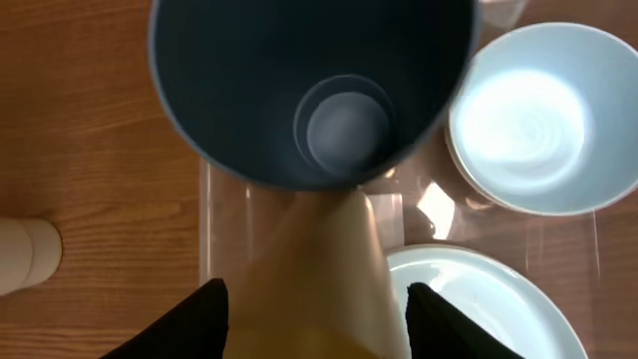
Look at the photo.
To slide the cup at x=543, y=144 toward the centre of the photo, which side of it should you push on, left or right? -> right
If the gripper shifted slightly left, as seen from its camera, would its distance to the cup at x=543, y=144 become smaller or larger? -> larger
